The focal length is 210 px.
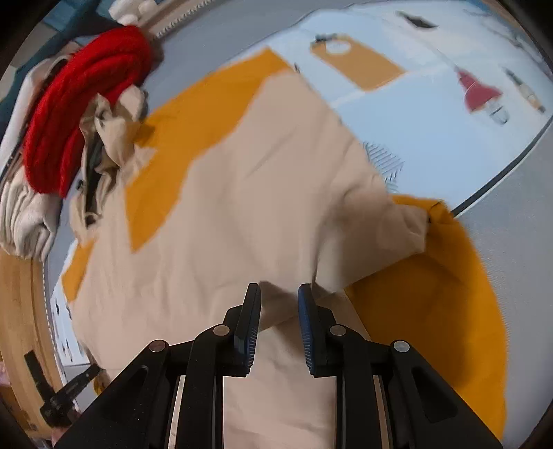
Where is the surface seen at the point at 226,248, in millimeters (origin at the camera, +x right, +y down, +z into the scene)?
(-39, 9, 157)

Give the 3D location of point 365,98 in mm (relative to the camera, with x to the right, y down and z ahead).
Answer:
(75, -117, 147)

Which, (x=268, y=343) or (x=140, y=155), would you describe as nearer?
(x=268, y=343)

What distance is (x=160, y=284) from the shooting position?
0.575 ft

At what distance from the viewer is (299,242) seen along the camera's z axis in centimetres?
13.9

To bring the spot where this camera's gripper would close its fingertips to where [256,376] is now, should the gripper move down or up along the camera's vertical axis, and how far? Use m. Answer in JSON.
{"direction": "down", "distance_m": 0.072}

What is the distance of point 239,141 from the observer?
0.17 meters

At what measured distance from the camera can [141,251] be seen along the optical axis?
0.624ft

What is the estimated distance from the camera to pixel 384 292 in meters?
0.12

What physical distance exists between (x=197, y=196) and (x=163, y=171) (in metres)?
0.07

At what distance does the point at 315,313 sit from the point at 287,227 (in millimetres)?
67

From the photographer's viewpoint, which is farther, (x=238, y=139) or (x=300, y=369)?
(x=238, y=139)

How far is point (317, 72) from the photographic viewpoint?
169mm

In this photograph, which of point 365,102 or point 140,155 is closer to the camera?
point 365,102

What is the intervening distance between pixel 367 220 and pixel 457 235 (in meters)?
0.07

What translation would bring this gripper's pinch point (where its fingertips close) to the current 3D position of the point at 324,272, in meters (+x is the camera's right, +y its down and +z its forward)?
(0.027, -0.013, 0.002)

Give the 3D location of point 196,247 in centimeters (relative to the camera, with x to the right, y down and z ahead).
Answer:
(-6.5, 0.9, 16.4)

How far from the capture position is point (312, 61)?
0.17 meters

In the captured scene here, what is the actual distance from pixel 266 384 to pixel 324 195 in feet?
0.48

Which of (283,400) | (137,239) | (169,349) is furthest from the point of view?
(137,239)

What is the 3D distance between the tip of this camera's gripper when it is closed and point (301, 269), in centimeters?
2.1

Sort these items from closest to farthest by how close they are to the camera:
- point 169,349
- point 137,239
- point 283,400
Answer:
point 169,349 → point 283,400 → point 137,239

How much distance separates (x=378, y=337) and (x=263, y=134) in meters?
0.17

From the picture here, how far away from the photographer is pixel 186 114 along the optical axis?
0.21m

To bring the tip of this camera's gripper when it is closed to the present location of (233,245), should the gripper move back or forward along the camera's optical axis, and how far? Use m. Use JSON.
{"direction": "forward", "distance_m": 0.027}

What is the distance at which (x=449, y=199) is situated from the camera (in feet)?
0.37

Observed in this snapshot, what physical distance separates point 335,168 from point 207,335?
12.6 cm
